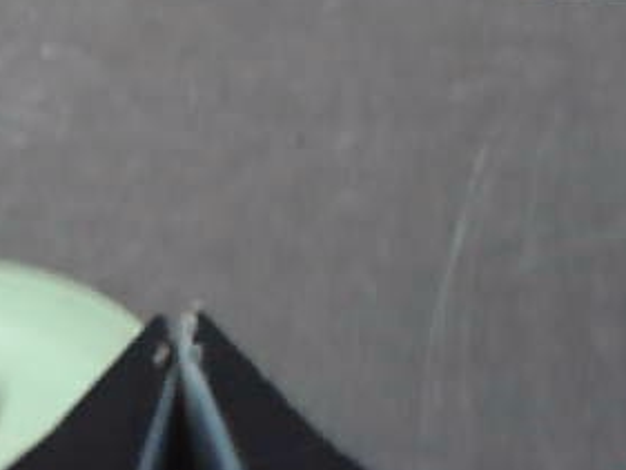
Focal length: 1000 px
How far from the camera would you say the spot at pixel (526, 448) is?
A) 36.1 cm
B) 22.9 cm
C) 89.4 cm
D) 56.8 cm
A

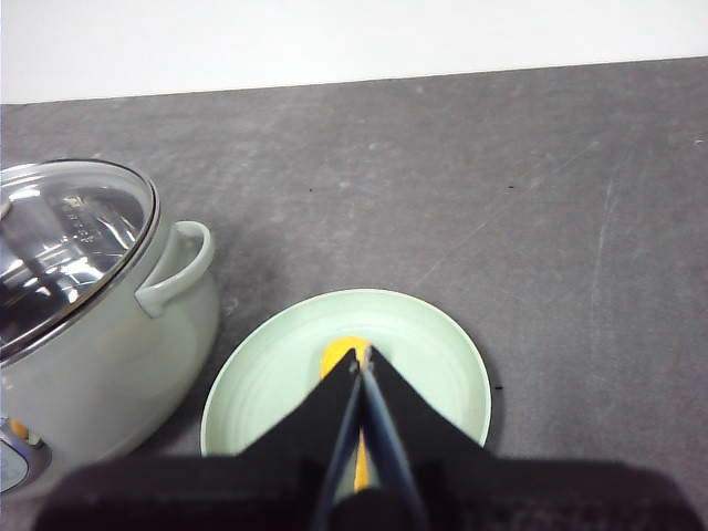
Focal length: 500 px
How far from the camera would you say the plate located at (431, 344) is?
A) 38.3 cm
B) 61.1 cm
A

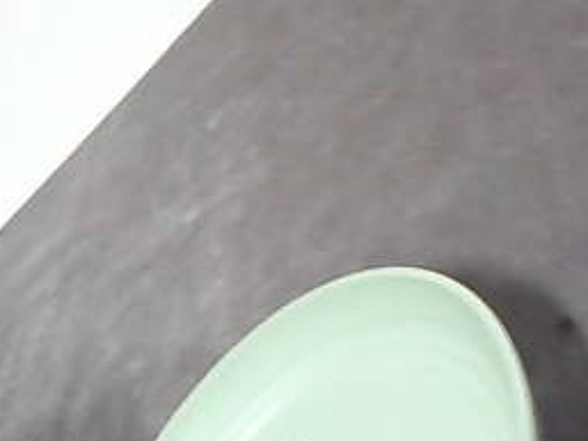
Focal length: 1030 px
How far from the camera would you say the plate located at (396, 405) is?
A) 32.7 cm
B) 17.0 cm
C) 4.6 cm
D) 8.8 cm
A

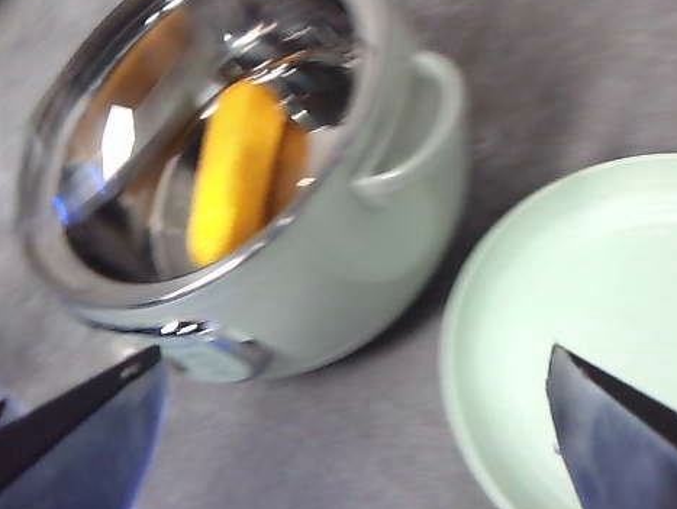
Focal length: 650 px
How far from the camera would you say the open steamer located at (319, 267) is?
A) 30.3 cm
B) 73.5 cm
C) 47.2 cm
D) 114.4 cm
A

